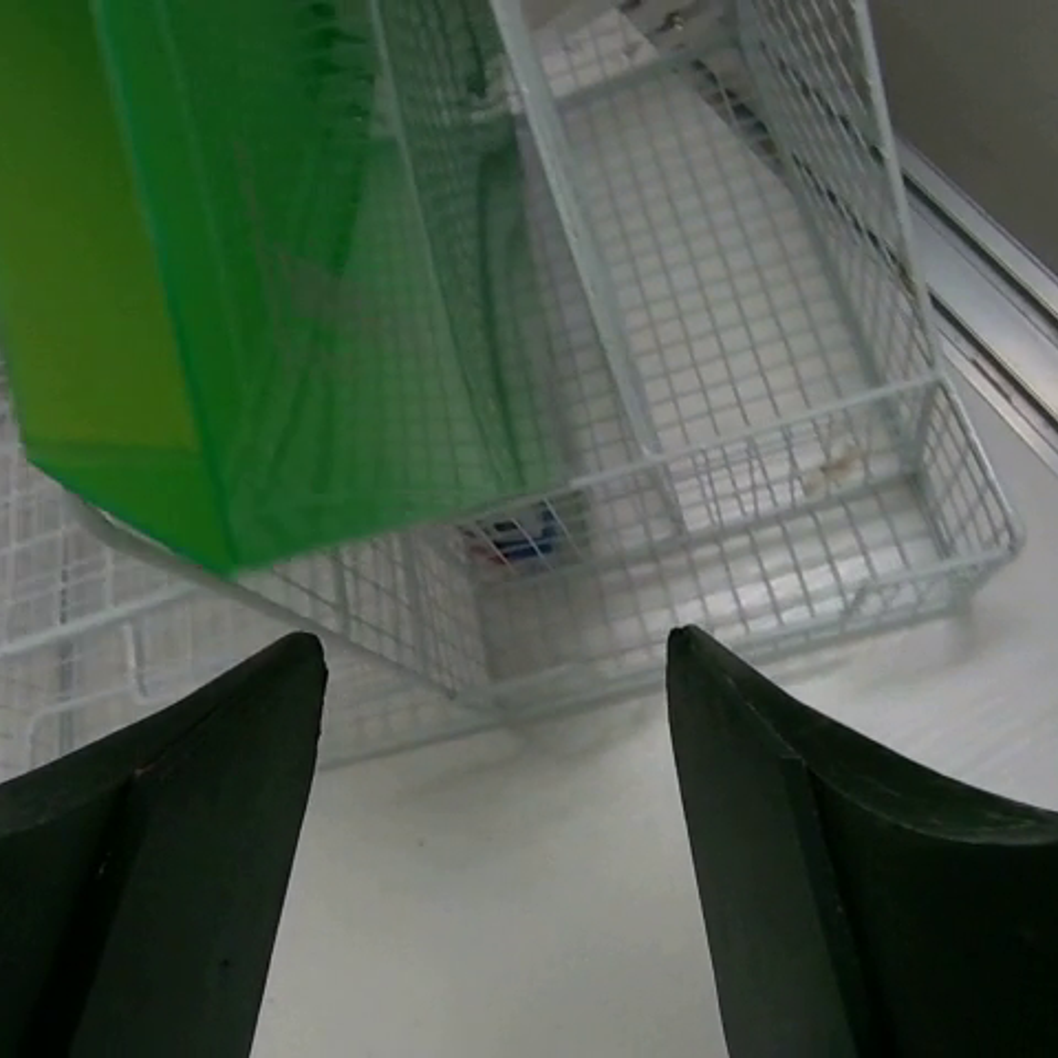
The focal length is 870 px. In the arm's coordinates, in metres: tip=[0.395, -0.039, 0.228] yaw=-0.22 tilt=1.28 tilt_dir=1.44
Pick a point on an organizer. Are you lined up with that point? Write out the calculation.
Organizer: pixel (781, 486)
Going straight down, the gripper lands at: (674, 780)
Gap right in the image ≈ 0.052 m
Gap up in the image ≈ 0.111 m
Image right, in the arm's axes = (cos(yaw), sin(yaw)) = (cos(-0.22), sin(-0.22)) = (0.976, -0.218)
Image up, in the arm's axes = (-sin(yaw), cos(yaw)) = (0.218, 0.976)
Move = gap right × image right + gap up × image up = 0.052 × (0.976, -0.218) + 0.111 × (0.218, 0.976) = (0.075, 0.097) m
Goal = tip + move = (0.395, -0.039) + (0.075, 0.097) = (0.470, 0.058) m
Length of the move = √(0.075² + 0.097²) = 0.123 m
Lined up (within 0.02 m)? 0.123 ≥ 0.02, so no
